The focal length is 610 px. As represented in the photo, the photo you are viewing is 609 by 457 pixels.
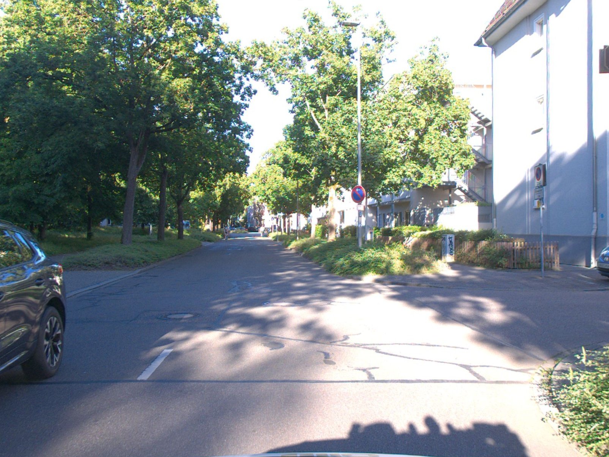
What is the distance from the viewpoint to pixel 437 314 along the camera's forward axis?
10451mm

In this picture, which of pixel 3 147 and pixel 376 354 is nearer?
pixel 376 354

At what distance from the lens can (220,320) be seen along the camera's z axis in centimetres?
977

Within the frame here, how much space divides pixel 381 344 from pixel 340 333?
86cm

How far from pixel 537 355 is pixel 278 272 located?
1320 centimetres

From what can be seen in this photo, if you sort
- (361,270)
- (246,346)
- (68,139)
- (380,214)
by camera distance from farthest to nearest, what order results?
(380,214), (68,139), (361,270), (246,346)

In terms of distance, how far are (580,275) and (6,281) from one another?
51.0 feet

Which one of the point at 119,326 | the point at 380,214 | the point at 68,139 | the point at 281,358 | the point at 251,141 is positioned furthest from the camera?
the point at 380,214

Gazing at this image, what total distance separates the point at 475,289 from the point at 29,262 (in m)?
10.7

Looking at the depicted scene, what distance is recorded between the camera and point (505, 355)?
7.28 m

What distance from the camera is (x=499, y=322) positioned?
9707 millimetres

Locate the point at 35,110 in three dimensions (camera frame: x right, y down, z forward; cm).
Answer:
(-983, -411, 2231)

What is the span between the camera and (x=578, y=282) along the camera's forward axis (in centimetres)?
1592

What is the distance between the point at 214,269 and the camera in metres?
21.0

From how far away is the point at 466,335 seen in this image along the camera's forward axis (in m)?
8.55

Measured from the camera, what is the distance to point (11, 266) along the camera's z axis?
5.00 m

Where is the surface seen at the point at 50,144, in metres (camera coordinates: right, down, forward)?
(-12.66, -4.01, 30.50)

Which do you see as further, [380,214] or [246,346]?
[380,214]

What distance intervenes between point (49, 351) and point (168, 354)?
1348 mm

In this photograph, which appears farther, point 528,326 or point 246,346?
point 528,326

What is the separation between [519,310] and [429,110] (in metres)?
23.1

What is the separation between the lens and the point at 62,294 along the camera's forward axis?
6550 millimetres

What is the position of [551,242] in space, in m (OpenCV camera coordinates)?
(7.94, 0.41, 19.84)
